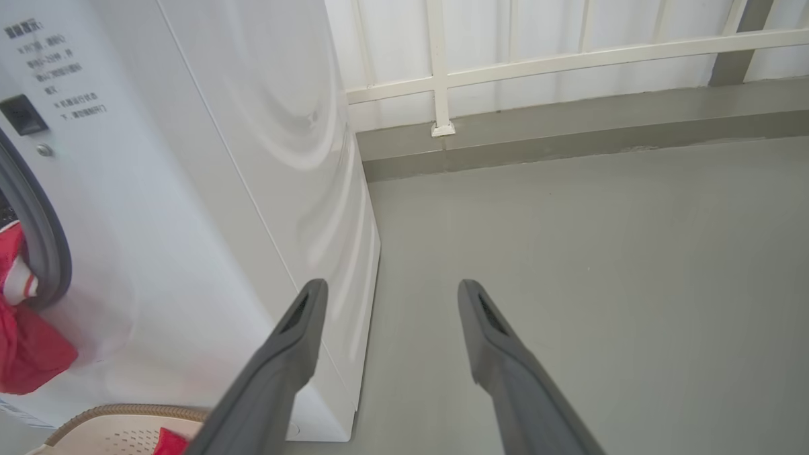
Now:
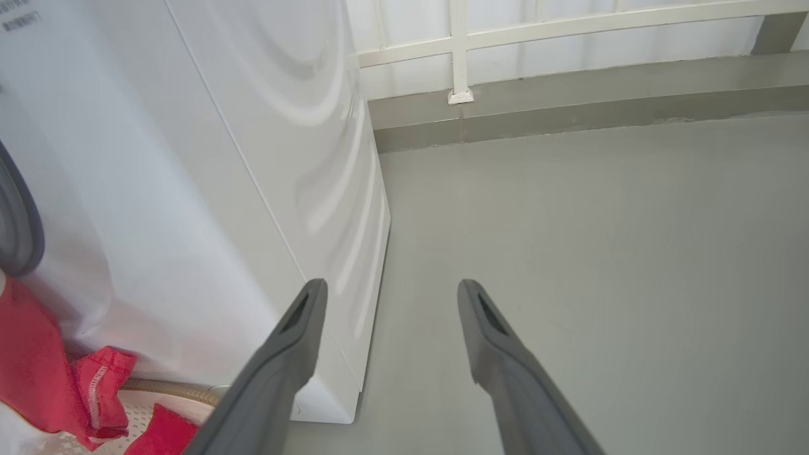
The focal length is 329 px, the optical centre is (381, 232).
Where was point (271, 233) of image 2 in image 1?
[276, 266]
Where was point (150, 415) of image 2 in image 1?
[156, 440]
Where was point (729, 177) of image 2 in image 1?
[690, 200]
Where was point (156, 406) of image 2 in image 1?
[162, 431]
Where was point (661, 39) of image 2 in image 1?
[625, 74]
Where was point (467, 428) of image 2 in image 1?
[456, 442]
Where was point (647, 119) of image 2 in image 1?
[615, 148]
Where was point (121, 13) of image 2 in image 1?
[167, 102]
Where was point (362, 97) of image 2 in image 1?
[351, 132]
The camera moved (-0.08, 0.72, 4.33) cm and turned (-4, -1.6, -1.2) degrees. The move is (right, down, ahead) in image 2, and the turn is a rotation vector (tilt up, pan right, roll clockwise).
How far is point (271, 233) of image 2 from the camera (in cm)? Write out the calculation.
Match in image 1: (276, 266)
Lens distortion: small
Without the rotation = (276, 266) rotated by (4, 1.6, 1.2) degrees = (286, 241)
Parallax in x = 286 − 271 = 15 px
Pixels from centre = 286 − 381 = -95 px
Depth = (focal length × move right − pixels from centre × move ahead) / parallax = (329 × (-0.08) − (-95) × 4.33) / 15 = (-26.32 − (-411.35)) / 15 = 385.03 / 15 = 25.7 cm
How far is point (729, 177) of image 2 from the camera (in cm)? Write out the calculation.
Match in image 1: (690, 200)
Lens distortion: too large to triangulate
Depth ≈ 63.4 cm
